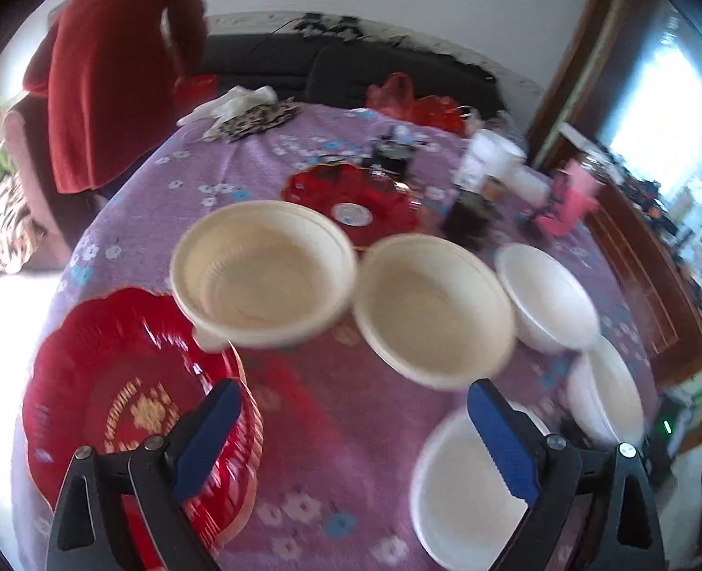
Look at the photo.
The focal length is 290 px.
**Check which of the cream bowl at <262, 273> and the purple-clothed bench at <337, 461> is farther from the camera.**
Farther: the cream bowl

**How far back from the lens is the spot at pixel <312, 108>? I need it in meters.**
About 0.522 m from the camera.

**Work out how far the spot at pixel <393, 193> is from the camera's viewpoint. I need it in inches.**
It's about 13.8 in away.

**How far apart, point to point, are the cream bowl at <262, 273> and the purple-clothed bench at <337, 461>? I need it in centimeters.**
The distance is about 17.5 cm.

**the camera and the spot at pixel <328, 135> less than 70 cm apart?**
Yes

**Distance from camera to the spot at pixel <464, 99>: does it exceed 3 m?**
No

